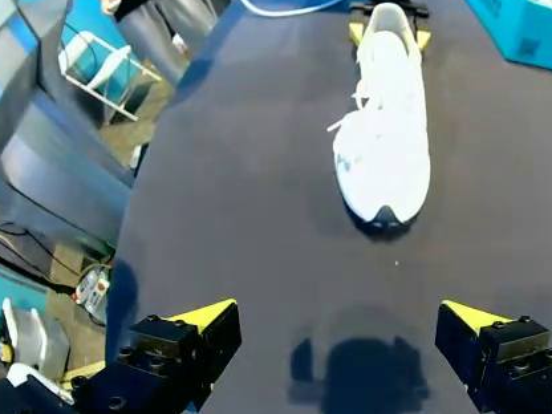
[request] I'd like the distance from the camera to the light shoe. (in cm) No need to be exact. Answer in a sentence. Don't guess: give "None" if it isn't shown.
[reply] I'd estimate 24 cm.
